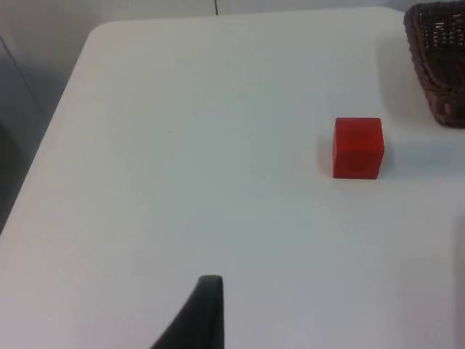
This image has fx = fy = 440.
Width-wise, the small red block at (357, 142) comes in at 5.1 centimeters.
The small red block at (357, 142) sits 47.4 centimeters from the camera.
